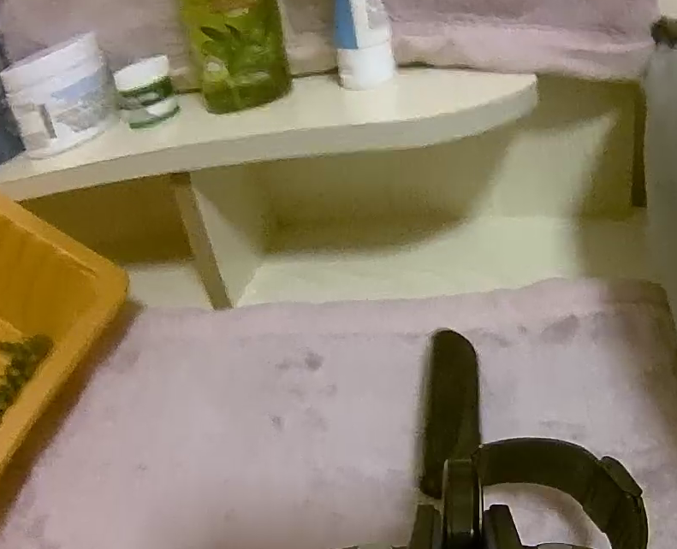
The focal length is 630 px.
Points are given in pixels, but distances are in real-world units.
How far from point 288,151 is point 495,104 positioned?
9.3 centimetres

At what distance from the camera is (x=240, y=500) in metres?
0.23

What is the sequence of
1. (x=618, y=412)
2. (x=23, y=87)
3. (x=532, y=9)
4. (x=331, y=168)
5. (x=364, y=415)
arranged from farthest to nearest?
1. (x=331, y=168)
2. (x=23, y=87)
3. (x=532, y=9)
4. (x=364, y=415)
5. (x=618, y=412)

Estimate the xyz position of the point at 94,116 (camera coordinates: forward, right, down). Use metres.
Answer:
(0.341, -0.142, -0.093)

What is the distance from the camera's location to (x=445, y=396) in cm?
23.8

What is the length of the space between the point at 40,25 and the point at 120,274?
177 mm

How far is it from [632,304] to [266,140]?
0.597 ft

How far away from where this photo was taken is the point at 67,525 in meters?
0.24

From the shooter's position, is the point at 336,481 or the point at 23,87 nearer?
the point at 336,481

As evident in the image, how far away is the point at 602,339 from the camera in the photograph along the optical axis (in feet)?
0.84

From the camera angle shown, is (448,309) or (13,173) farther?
(13,173)

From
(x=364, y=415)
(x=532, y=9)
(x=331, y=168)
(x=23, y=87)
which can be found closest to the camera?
(x=364, y=415)

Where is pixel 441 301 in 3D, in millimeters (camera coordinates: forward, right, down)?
(307, 50, 13)

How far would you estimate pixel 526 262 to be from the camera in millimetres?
335

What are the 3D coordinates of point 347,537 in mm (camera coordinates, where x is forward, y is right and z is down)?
(208, 1, 90)

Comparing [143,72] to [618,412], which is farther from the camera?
[143,72]

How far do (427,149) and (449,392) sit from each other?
17.3cm

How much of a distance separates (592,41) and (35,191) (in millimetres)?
303

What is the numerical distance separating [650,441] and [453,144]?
210 mm

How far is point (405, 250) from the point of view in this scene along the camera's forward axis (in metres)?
0.37

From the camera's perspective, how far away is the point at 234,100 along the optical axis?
312mm

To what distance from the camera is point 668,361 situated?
9.31 inches

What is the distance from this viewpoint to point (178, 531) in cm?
22.4
